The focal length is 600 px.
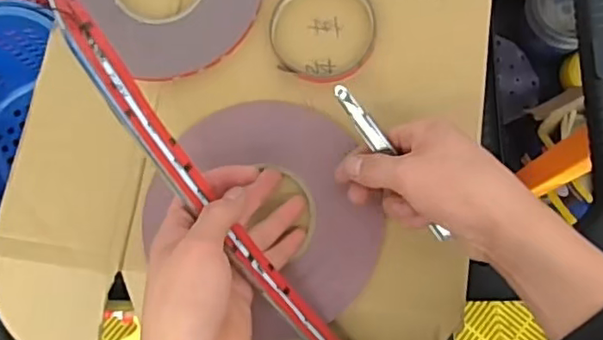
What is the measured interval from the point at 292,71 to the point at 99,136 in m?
0.160

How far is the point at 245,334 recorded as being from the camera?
374 mm

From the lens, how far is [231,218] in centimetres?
37.5

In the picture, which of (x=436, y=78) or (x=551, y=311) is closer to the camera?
(x=551, y=311)

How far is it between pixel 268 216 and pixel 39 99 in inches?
8.04

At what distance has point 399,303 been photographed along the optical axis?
1.482 feet

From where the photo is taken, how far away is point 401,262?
45.4 cm

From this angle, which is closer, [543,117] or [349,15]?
[349,15]

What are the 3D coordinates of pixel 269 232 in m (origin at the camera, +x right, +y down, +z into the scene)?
(-0.023, 0.045, 0.442)

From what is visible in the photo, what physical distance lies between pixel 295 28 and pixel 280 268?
0.648ft

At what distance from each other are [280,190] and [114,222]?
0.130 m

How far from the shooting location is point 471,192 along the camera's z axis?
36.4 cm

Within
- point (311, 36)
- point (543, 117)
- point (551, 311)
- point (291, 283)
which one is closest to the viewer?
point (551, 311)

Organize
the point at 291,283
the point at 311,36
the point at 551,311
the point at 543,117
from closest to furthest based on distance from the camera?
1. the point at 551,311
2. the point at 291,283
3. the point at 311,36
4. the point at 543,117

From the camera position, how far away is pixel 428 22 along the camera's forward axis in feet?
1.625

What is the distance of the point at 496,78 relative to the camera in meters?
0.935

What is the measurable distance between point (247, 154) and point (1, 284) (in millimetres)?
206

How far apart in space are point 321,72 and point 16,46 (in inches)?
11.16

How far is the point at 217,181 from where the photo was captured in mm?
416

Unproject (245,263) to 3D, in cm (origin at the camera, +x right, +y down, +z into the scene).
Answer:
(-3.7, 6.1, 40.1)

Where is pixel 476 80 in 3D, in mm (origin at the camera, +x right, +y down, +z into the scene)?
(144, -73, 487)

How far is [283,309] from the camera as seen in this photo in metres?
0.411
